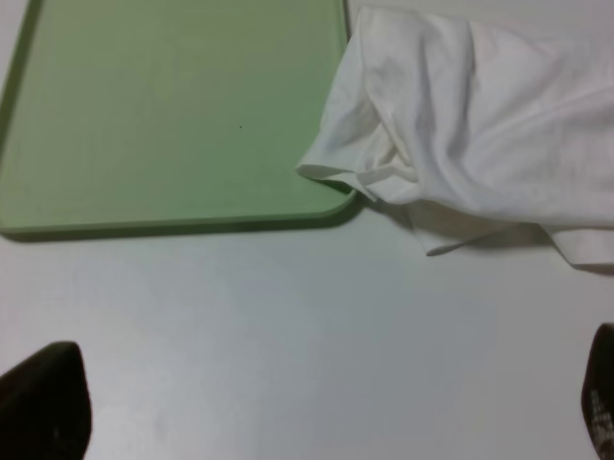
**how far away is the point at [179, 42] from the camera in this shot
Give it in cm. Format: JSON**
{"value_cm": 44.1}

**Tell me if the point at [227, 330] is farther away than the point at [101, 95]. Format: JSON**
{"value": false}

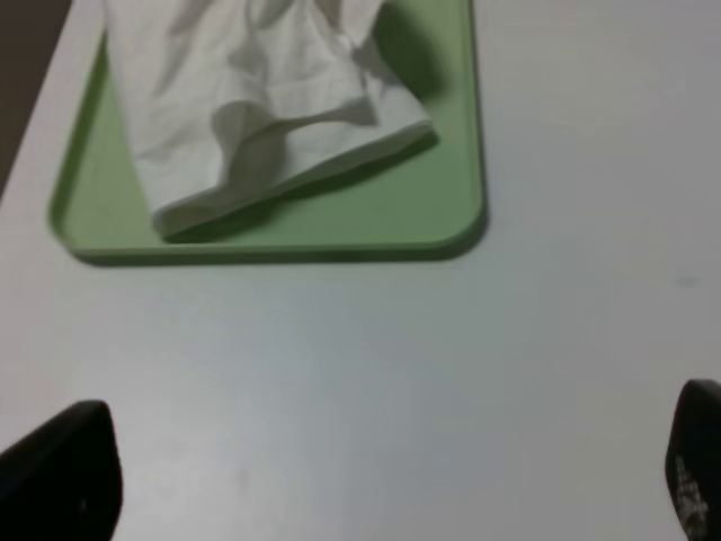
**how far away is the point at [292, 121] from the camera in this shot
Give it in cm. Format: JSON**
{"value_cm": 39.3}

**Tell me if the point at [446, 40] is farther away than the point at [134, 486]. Format: JSON**
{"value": true}

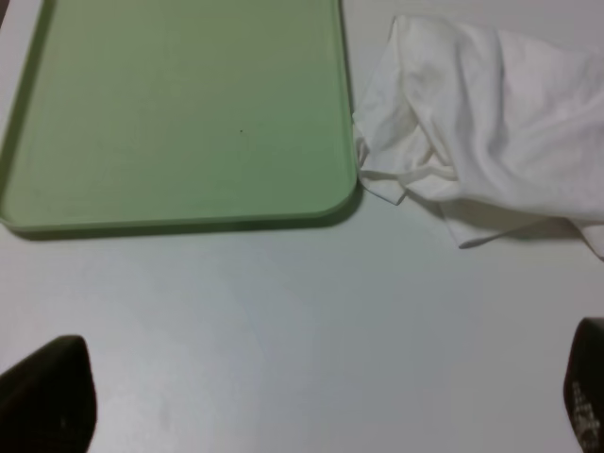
**how far away is the point at [530, 26] from the camera in this shot
Give it in cm. Format: JSON**
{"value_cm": 45.8}

**Tell me if the point at [574, 287] is farther away than the point at [559, 361]. Format: JSON**
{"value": true}

